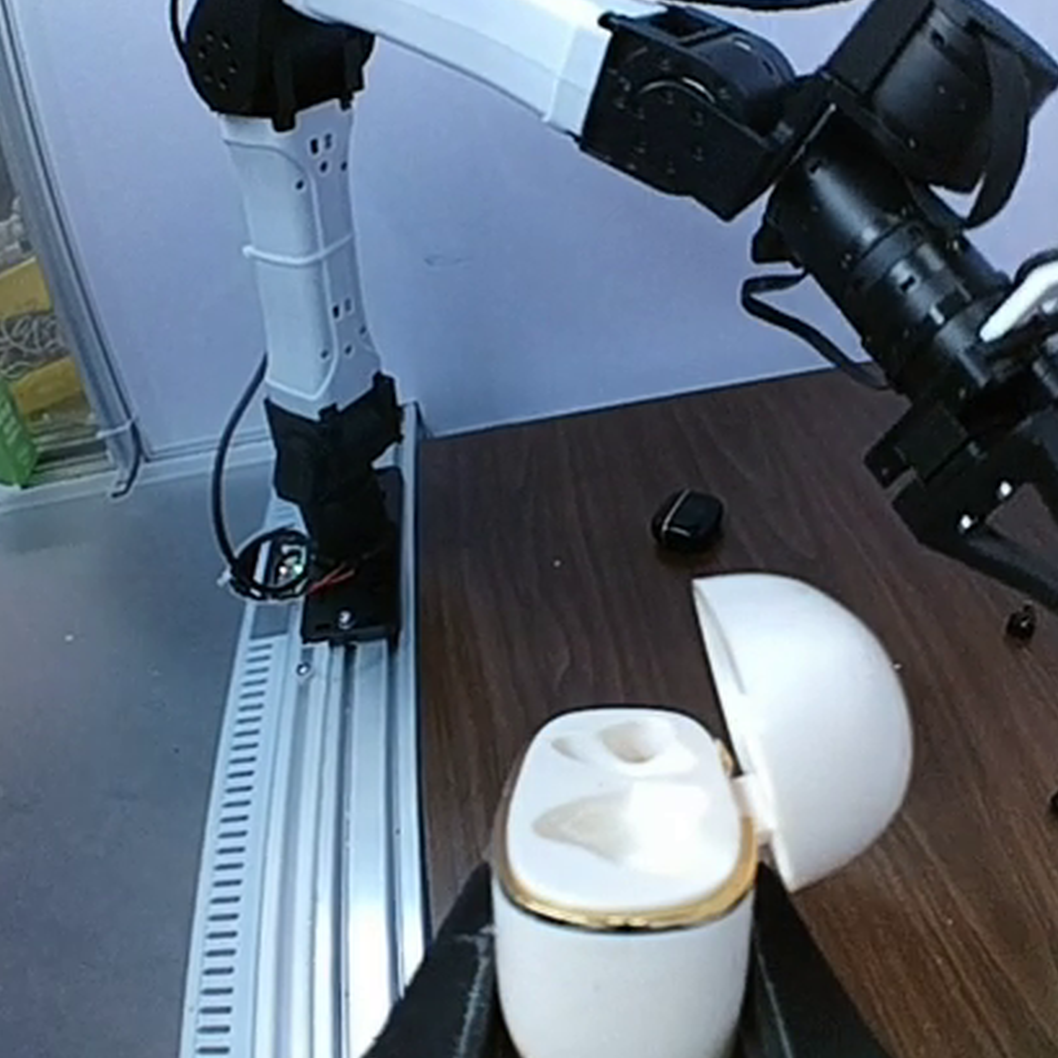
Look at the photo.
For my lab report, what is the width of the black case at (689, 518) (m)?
Roughly 0.05 m
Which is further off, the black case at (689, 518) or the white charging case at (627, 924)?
The black case
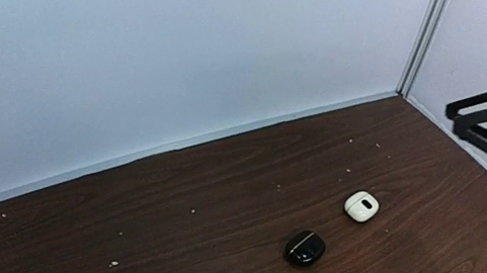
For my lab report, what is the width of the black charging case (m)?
Roughly 0.06 m
